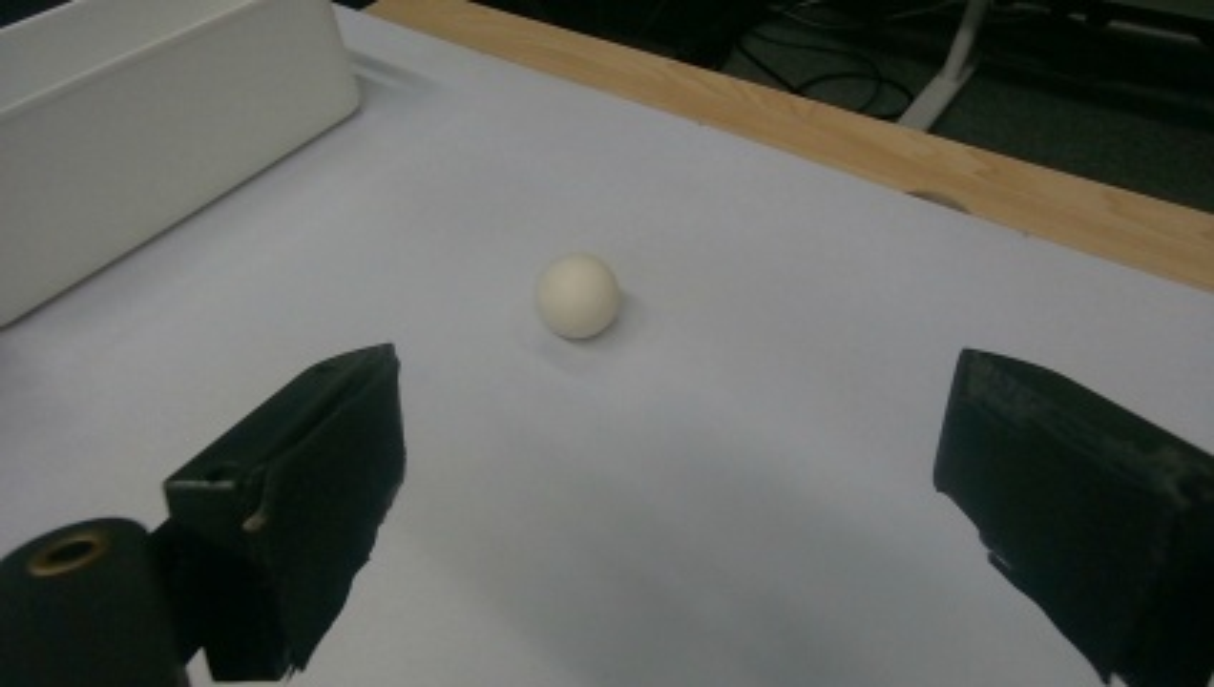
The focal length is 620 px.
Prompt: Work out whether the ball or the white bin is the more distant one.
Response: The white bin

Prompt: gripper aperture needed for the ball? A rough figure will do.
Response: 4 centimetres

